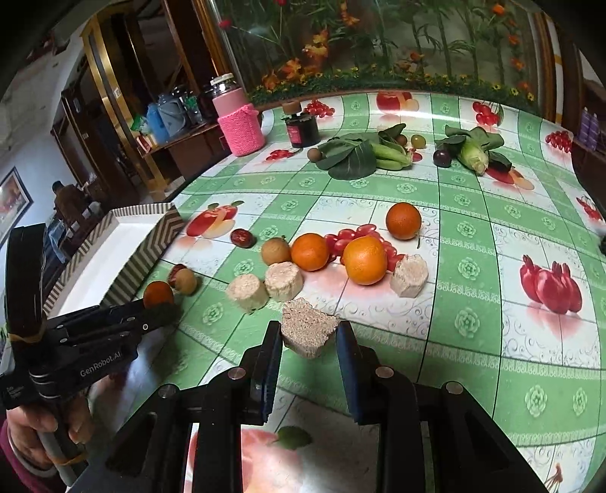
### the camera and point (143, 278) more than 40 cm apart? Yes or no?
no

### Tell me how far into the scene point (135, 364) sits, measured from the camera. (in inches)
roughly 6.5 in

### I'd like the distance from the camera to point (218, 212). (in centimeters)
roughly 30.1 cm

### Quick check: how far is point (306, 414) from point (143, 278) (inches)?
roughly 9.7 in

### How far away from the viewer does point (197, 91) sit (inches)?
roughly 42.4 in

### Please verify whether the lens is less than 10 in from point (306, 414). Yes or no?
yes

